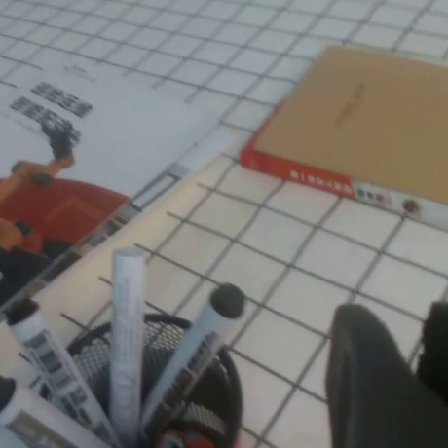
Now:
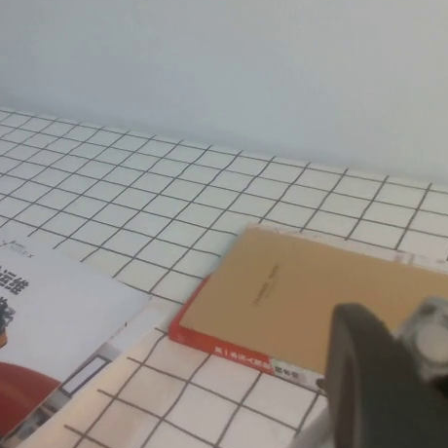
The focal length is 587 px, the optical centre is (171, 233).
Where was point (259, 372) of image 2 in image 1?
[339, 197]
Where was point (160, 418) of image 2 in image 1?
[232, 239]
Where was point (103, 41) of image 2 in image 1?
out of view
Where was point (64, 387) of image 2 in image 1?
[134, 201]
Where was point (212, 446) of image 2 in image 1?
[287, 266]
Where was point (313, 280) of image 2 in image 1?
[403, 100]
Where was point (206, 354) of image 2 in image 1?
[281, 181]
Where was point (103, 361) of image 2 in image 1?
[173, 179]
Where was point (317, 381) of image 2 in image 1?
[405, 203]
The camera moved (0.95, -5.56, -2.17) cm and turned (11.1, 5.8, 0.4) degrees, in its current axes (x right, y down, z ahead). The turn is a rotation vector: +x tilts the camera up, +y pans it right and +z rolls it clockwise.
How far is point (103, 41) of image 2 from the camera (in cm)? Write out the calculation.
Match in image 1: out of view, so can't triangulate
Depth by eye ≈ 80.4 cm
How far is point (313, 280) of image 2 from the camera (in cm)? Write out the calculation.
Match in image 1: (403, 100)
Lens distortion: small
With the camera's turn undone = (403, 100) rotated by (-11.1, -5.8, -0.4) degrees = (331, 217)
Disparity in y = 217 − 280 = -63 px
Pixels from centre = 217 − 233 = -16 px
Depth = (focal length × move down − pixels from centre × move ahead) ÷ disparity = (587 × (-5.56) − (-16) × (-2.17)) ÷ (-63) = (-3263.72 − 34.72) ÷ (-63) = -3298.44 ÷ (-63) = 52.4 cm
